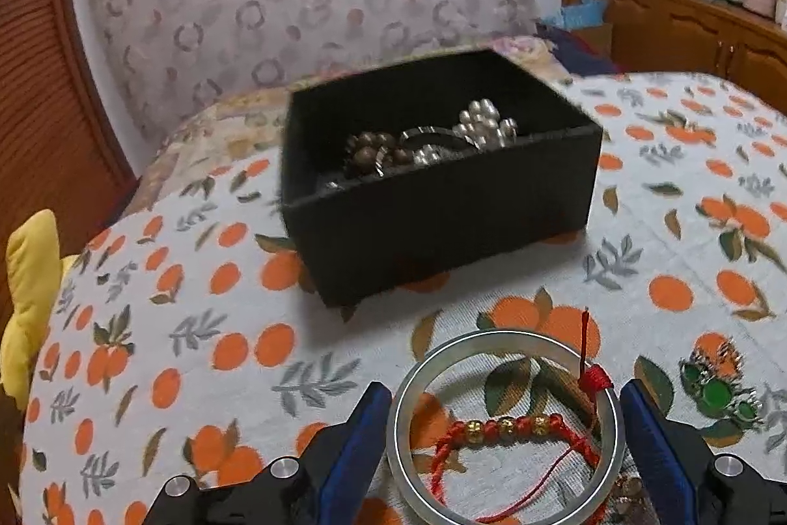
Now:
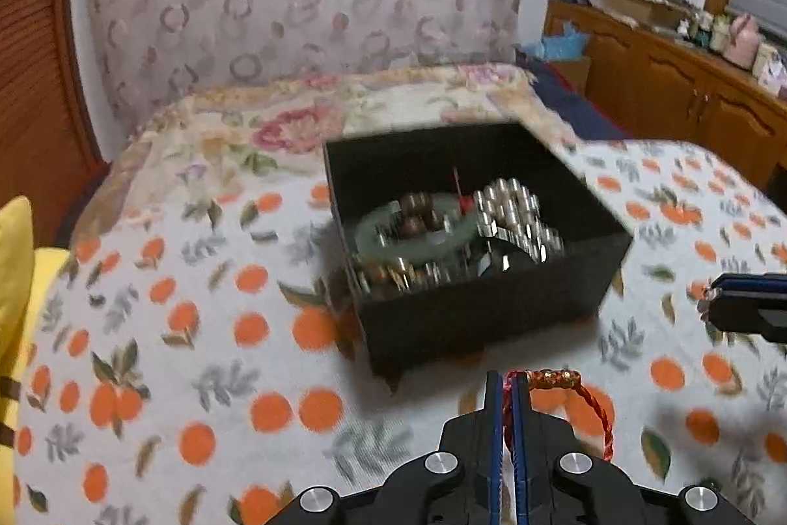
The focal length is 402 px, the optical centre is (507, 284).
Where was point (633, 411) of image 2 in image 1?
[624, 335]
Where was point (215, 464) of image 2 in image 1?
[178, 406]
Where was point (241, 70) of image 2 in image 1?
[264, 76]
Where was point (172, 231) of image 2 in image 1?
[170, 208]
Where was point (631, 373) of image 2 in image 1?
[623, 293]
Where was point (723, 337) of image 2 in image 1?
[742, 253]
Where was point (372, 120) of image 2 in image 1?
hidden
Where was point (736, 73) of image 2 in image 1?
[758, 21]
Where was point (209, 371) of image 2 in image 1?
[184, 321]
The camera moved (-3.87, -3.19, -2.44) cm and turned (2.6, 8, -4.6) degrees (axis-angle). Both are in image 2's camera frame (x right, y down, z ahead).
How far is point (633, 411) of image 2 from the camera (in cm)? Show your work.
Match in image 1: (624, 335)
Lens distortion: too large to triangulate
Estimated depth ≈ 18.3 cm
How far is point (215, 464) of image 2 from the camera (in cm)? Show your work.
Match in image 1: (178, 406)
Lens distortion: too large to triangulate
Estimated depth ≈ 12.7 cm
